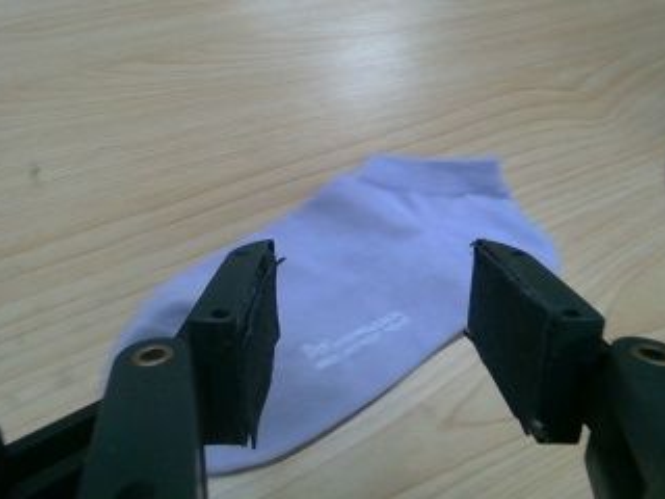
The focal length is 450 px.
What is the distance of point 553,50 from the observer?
0.931 feet

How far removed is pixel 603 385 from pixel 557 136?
0.207 meters

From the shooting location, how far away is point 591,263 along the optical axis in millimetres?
197

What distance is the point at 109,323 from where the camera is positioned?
0.165 meters

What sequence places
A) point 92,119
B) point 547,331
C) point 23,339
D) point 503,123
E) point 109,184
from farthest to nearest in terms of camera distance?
point 503,123 > point 92,119 > point 109,184 > point 23,339 > point 547,331

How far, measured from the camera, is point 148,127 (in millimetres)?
220

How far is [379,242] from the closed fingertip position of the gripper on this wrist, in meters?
0.074

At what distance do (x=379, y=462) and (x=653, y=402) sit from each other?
0.107 metres

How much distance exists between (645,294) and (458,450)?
0.110 metres

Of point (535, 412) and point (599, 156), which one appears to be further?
point (599, 156)

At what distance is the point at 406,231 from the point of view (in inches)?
7.41

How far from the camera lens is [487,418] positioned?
0.518 ft

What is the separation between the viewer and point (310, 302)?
172 millimetres

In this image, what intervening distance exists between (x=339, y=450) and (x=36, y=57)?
0.254 metres

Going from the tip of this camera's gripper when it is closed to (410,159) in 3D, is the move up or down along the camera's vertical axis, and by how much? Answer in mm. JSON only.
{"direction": "up", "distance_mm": 49}

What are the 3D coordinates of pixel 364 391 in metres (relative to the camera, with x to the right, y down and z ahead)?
(0.011, 0.049, 0.156)

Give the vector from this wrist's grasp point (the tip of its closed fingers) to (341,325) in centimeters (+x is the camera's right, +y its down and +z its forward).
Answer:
(-0.5, 2.1, 5.5)

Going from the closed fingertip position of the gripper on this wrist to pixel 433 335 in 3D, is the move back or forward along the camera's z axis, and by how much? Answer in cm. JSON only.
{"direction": "forward", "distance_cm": 5.6}

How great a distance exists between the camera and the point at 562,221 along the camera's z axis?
0.209 metres

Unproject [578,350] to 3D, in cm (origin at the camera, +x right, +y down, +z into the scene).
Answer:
(3.9, 1.6, 7.1)

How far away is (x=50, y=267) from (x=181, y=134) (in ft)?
0.281

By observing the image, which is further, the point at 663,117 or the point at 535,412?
the point at 663,117

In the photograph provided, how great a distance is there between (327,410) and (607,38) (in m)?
0.303

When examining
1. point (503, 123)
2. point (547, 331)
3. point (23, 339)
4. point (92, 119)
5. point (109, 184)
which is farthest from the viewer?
point (503, 123)

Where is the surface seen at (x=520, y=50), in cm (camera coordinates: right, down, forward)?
(11.7, -12.4, 28.1)

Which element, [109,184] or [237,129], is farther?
[237,129]

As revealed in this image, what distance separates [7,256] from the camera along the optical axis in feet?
0.579
